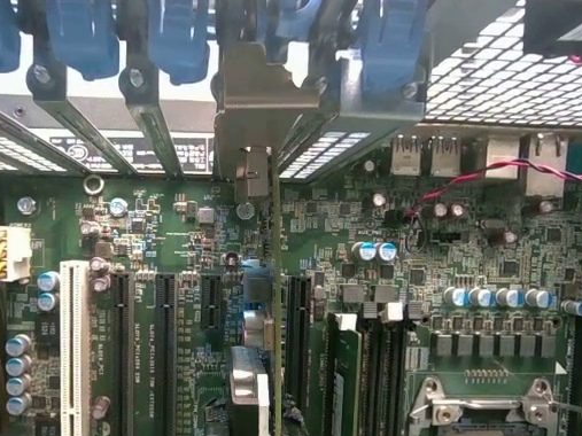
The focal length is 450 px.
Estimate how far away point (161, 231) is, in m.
0.210
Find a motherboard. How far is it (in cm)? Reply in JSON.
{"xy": [427, 324], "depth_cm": 21.7}
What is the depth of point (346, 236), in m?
0.213
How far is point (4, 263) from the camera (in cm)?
18.3
